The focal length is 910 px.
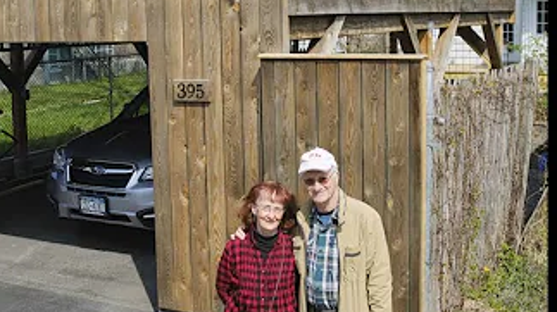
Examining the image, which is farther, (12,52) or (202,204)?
(12,52)

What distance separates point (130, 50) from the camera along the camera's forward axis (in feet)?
80.9

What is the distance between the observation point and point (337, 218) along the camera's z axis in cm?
475

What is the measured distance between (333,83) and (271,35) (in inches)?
22.5

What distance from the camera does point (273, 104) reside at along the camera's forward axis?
6692 mm

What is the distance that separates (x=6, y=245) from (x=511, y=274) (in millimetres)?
5413

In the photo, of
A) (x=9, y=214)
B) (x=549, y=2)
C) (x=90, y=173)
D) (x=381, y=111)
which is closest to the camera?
(x=549, y=2)

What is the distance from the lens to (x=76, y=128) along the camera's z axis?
804 inches

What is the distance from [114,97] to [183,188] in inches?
632

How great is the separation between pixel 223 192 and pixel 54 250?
3561 millimetres

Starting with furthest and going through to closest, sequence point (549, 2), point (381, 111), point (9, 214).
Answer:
point (9, 214)
point (381, 111)
point (549, 2)

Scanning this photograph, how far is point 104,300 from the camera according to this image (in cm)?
813

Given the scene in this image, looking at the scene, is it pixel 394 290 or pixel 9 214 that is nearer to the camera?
pixel 394 290

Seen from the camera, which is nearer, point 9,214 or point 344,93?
point 344,93

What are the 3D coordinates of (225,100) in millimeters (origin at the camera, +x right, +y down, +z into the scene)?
(-405, -419, 6885)

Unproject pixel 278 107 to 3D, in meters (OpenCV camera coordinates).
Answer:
(0.00, -0.35, 6.68)

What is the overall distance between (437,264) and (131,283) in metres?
3.09

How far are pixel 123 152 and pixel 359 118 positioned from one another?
160 inches

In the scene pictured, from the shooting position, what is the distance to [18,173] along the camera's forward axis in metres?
13.7

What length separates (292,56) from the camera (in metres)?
6.48

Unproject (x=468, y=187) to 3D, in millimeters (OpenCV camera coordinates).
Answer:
(1540, 248, 7605)

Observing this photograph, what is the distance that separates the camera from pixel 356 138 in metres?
6.50

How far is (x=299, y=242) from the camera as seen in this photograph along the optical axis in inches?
189
